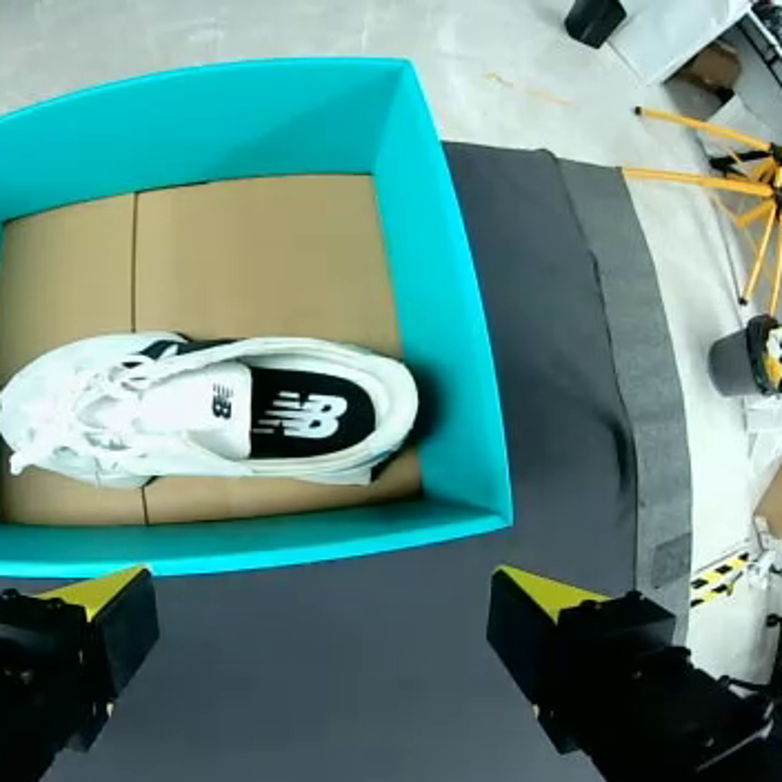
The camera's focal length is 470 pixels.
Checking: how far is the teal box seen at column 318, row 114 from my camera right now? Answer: Around 29.4 cm.
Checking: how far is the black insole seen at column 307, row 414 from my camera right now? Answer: Around 30.2 cm.
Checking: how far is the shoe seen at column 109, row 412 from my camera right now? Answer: Around 25.5 cm.
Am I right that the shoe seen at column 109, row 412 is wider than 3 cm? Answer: Yes.
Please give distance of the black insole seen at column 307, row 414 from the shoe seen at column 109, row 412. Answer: Around 12.5 cm.
